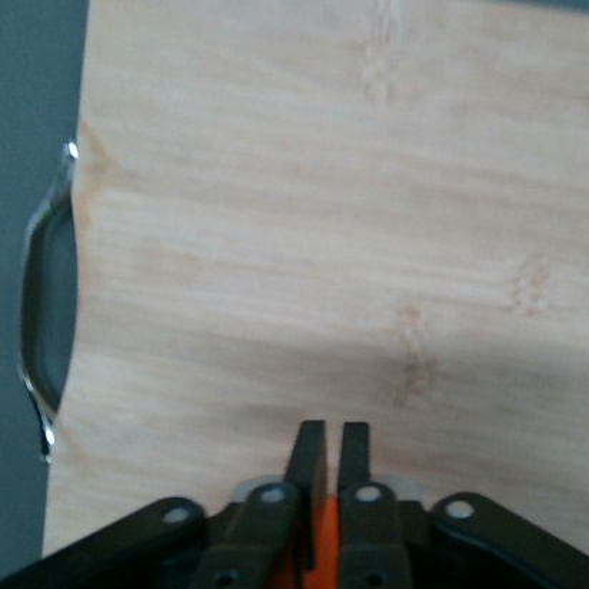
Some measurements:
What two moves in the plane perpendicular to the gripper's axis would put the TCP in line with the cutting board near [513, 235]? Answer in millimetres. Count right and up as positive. [+55, +72]
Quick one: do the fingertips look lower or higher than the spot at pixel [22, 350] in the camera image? lower
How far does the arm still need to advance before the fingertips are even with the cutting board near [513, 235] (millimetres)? 15
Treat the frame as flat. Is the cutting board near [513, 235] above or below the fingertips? above
